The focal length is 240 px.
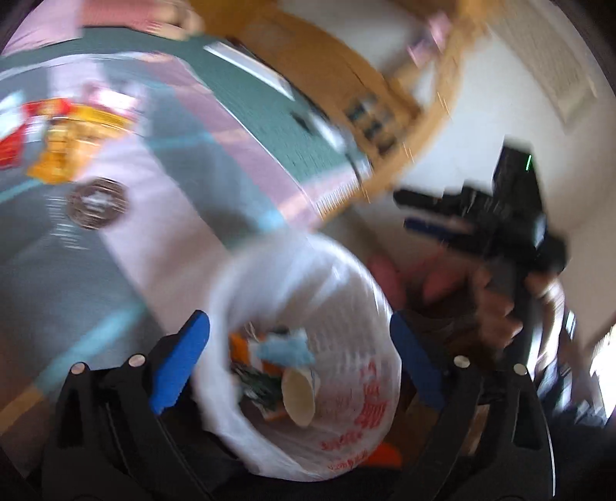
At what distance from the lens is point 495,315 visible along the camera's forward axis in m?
0.15

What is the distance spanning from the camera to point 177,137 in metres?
0.35

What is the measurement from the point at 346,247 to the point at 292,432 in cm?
113.9

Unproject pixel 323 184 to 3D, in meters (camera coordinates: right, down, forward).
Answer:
(0.073, -0.183, 0.660)

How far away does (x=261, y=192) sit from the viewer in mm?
426

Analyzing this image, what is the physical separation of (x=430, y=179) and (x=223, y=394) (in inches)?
58.06

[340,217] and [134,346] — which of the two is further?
[340,217]

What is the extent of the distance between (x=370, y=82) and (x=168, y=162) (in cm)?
128.2

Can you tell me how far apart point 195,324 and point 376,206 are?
1.52 metres

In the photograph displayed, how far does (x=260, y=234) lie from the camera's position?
36.6cm

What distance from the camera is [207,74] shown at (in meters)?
0.60

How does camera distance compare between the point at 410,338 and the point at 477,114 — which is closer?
the point at 410,338

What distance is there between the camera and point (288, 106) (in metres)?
0.93

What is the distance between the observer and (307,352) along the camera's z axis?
12.98 inches

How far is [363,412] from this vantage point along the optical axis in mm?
251

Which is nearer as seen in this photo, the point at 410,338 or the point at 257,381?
the point at 410,338

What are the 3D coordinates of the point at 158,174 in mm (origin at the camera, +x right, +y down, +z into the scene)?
(-199, -105, 284)

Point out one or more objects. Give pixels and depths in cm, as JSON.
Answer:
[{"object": "light blue wrapper", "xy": [285, 351], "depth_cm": 32.5}, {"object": "white plastic bag", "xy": [339, 320], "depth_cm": 35.7}, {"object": "paper cup", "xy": [298, 397], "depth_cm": 26.9}]
